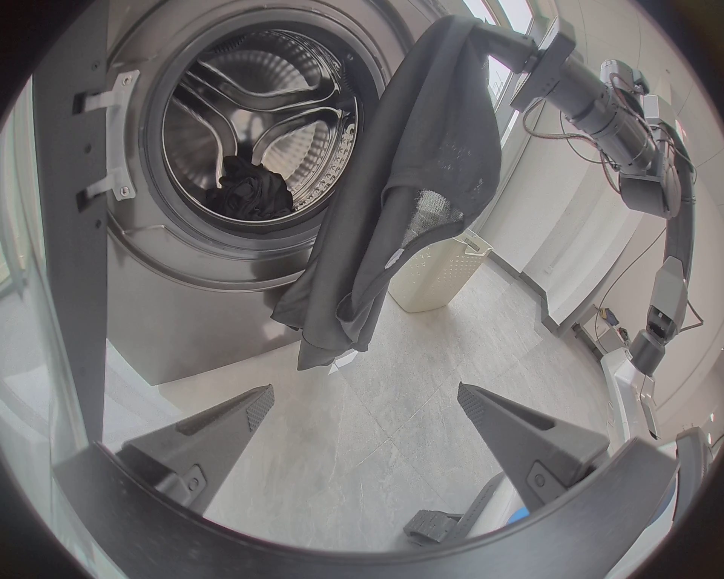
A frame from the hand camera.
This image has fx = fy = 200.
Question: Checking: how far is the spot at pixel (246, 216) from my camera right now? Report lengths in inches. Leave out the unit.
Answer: 11.7

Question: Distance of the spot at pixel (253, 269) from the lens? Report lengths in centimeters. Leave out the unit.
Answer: 28.1

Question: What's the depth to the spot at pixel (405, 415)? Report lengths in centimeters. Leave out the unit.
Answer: 45.2

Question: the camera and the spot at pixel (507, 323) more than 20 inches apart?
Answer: yes

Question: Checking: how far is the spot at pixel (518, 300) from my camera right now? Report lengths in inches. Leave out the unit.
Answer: 56.8

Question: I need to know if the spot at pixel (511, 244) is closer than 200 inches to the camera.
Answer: yes

